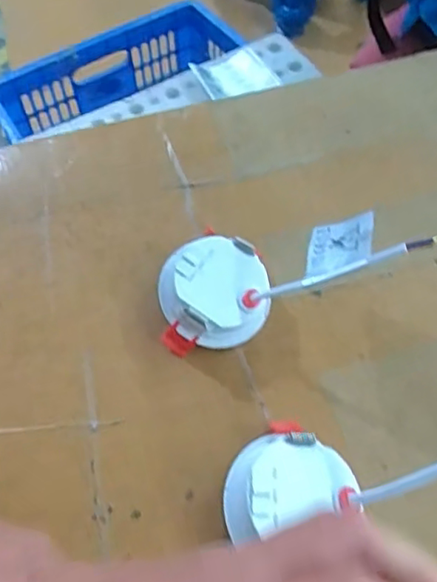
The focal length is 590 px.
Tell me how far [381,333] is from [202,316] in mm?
117

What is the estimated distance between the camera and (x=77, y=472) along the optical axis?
344 mm

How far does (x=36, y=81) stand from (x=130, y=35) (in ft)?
0.69

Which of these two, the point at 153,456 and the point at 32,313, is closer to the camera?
the point at 153,456

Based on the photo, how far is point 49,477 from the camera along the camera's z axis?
34.2 cm

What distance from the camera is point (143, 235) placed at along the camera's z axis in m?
0.42

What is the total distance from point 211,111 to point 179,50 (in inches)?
33.19

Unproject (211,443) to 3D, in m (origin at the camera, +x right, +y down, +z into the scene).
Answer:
(-0.005, 0.086, 0.350)

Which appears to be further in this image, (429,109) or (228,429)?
(429,109)

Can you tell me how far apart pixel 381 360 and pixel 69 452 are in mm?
194

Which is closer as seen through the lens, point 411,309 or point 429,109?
point 411,309

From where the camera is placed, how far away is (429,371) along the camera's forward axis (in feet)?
1.22

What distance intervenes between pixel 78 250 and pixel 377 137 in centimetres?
24.6

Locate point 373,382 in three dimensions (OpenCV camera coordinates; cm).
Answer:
(9.3, 5.5, 36.6)

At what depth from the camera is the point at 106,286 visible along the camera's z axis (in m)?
0.40

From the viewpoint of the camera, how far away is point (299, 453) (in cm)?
31.8

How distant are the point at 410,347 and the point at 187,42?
102.1cm

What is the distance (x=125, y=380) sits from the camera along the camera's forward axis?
14.43 inches

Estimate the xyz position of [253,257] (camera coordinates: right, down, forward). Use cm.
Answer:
(2.2, -2.2, 38.0)

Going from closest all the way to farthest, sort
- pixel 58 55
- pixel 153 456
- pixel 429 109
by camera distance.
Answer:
pixel 153 456, pixel 429 109, pixel 58 55

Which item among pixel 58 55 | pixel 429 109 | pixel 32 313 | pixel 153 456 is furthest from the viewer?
pixel 58 55

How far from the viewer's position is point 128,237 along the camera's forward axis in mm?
416

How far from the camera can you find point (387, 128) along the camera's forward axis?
45.6cm
